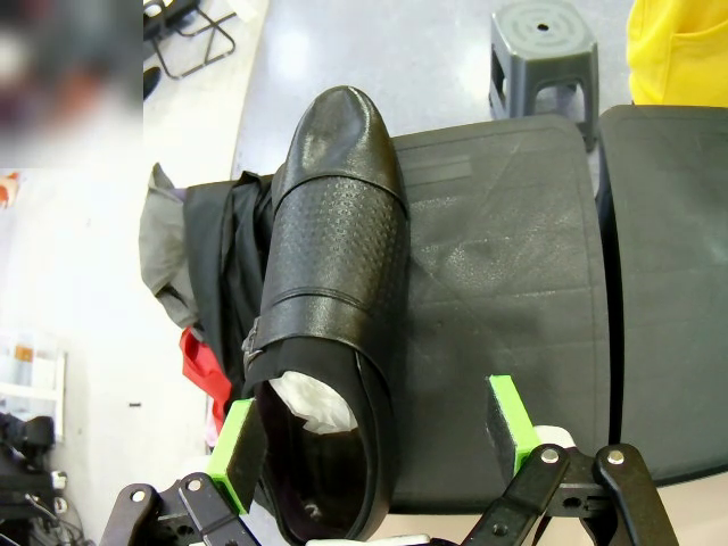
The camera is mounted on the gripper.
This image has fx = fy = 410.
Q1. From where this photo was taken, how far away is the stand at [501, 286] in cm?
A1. 24.1 cm.

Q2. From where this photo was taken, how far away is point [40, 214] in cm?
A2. 235.1 cm.

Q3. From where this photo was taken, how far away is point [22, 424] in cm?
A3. 155.5 cm.

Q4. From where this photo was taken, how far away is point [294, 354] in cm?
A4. 17.8 cm.

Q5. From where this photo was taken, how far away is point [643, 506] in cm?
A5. 6.4 cm.

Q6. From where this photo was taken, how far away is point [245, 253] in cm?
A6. 63.1 cm.

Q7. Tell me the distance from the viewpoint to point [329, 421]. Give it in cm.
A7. 21.6 cm.

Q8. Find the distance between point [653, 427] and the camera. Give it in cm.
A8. 20.8 cm.

